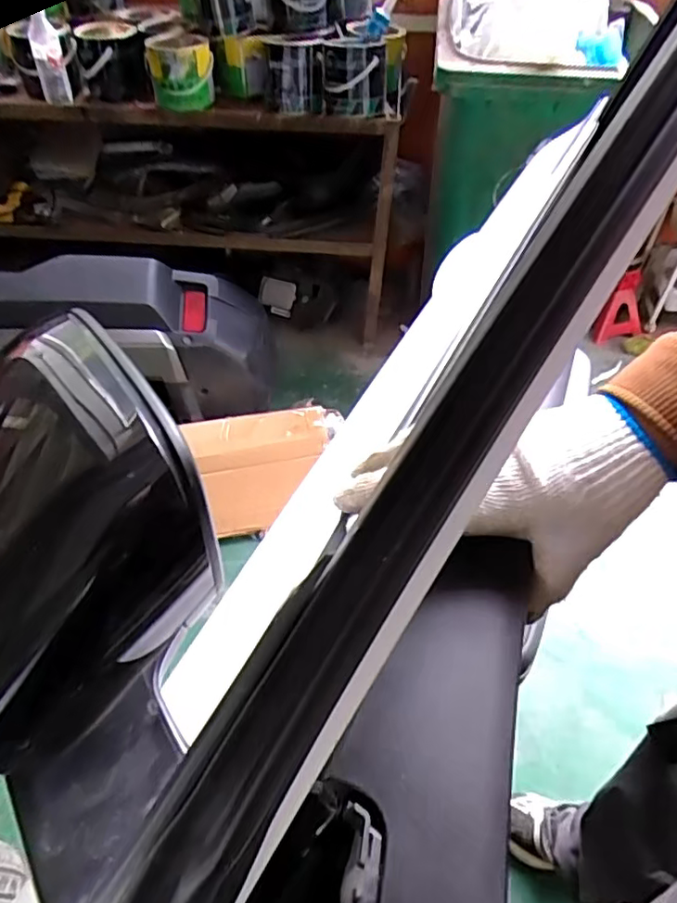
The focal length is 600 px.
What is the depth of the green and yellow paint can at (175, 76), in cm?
161.6
